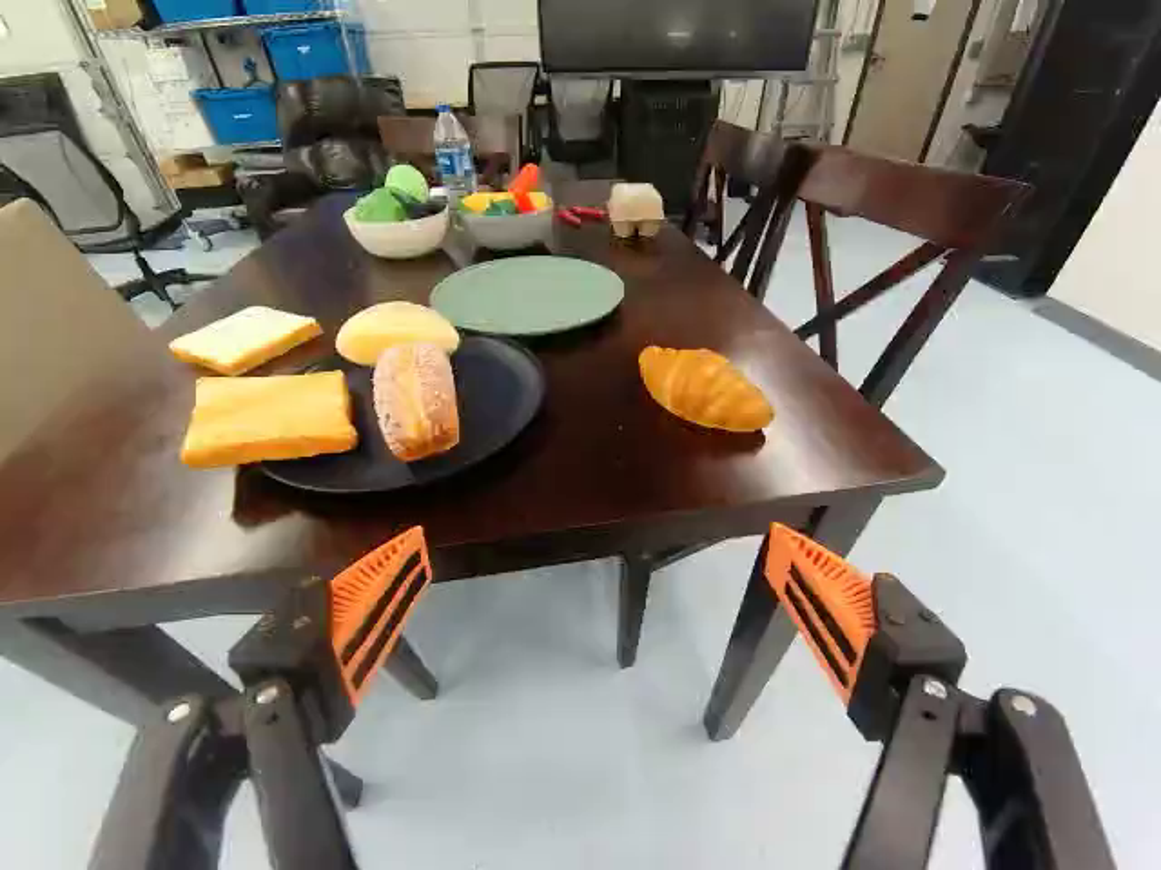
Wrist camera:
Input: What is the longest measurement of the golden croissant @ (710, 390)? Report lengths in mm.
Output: 112 millimetres
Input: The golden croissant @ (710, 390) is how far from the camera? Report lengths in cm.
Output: 36.5 centimetres
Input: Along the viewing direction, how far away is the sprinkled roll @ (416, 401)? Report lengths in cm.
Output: 32.0 centimetres
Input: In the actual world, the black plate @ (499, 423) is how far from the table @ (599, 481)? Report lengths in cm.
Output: 10.0 centimetres
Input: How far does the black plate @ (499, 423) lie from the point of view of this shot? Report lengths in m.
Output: 0.363 metres
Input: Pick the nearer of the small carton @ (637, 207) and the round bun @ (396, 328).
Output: the round bun
